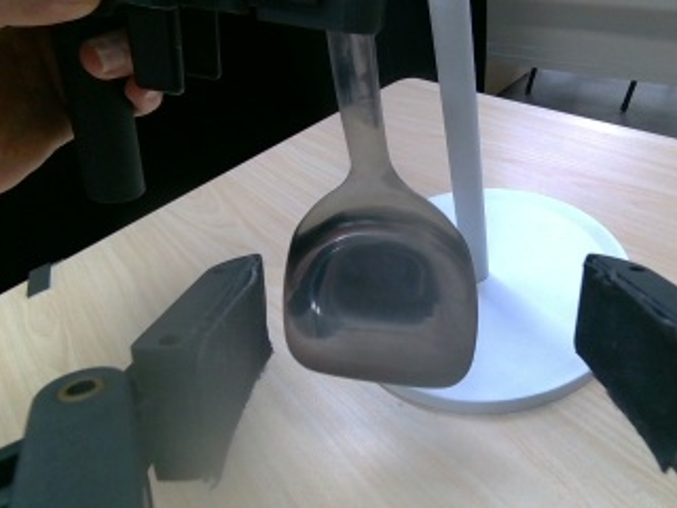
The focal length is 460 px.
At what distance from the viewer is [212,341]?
0.245 ft

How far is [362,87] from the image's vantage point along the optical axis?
0.155 metres

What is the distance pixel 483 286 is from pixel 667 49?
4.206 feet

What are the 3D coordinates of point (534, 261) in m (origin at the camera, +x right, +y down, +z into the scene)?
(0.141, 0.005, 0.320)

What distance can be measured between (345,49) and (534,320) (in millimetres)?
212

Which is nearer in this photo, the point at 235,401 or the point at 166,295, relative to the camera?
the point at 235,401

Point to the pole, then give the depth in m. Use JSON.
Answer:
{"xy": [460, 136], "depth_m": 0.247}

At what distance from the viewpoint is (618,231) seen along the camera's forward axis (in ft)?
1.093

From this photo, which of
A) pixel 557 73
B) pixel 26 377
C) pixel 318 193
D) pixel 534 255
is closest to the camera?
pixel 534 255

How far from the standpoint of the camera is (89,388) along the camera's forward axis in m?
0.067

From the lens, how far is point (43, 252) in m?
1.068

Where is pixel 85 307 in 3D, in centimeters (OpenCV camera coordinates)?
(-22.7, 4.9, 43.7)

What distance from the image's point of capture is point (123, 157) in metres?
0.206

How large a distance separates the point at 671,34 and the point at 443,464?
1391 mm

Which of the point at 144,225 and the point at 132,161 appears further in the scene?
the point at 144,225

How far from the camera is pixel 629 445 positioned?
0.731 feet

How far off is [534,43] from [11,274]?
1.565 m

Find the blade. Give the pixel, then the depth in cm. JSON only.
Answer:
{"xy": [383, 286], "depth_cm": 14.6}

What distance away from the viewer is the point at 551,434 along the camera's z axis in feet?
0.782
